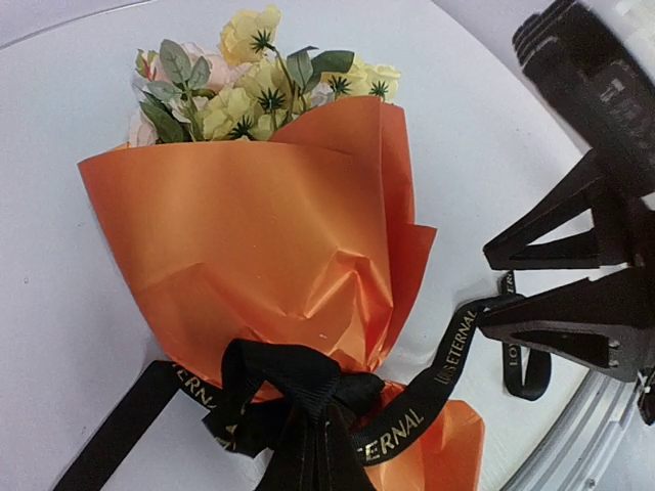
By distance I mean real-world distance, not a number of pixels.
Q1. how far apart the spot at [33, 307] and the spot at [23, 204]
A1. 9.6 centimeters

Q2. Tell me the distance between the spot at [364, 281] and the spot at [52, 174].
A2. 27.9 centimeters

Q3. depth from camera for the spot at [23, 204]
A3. 22.4 centimeters

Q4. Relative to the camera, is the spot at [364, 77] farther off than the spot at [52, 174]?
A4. yes

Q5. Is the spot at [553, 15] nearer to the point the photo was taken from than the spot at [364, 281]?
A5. yes

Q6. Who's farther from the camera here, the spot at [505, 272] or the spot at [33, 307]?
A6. the spot at [505, 272]

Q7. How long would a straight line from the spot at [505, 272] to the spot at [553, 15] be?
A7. 29.8 centimeters

